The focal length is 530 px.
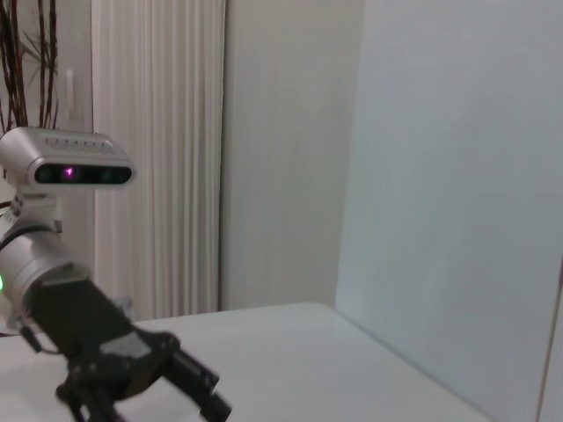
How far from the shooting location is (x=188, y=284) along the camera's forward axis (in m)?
1.840

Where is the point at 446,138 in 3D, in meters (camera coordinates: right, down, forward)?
(0.197, -0.091, 0.660)

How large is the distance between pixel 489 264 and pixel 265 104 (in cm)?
98.5

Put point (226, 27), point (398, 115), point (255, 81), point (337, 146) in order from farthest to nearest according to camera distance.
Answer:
point (226, 27)
point (255, 81)
point (337, 146)
point (398, 115)

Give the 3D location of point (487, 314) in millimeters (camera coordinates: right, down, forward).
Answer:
(226, 115, 604)

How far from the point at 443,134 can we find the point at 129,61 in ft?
3.763

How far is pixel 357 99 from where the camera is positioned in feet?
2.710

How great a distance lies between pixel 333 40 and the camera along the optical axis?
115.9cm

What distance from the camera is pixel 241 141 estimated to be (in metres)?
1.647

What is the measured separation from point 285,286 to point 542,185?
0.938 m

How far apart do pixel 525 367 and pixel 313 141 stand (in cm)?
78.4

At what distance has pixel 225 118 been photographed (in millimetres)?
1777

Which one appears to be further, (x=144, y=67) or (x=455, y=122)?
(x=144, y=67)

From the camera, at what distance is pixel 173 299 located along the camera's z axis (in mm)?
1827

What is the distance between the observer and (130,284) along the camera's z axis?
1.743m

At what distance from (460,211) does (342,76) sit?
0.578m

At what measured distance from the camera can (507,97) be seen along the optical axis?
581 mm

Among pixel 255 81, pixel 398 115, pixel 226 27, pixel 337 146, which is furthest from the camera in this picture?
pixel 226 27

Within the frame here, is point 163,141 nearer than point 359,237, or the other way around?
point 359,237

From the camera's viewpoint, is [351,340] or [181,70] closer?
[351,340]

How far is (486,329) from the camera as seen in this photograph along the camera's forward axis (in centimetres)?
60.5

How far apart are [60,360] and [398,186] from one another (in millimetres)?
493

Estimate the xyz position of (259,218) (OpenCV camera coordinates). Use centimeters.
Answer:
(-8.0, 1.9, 155.0)
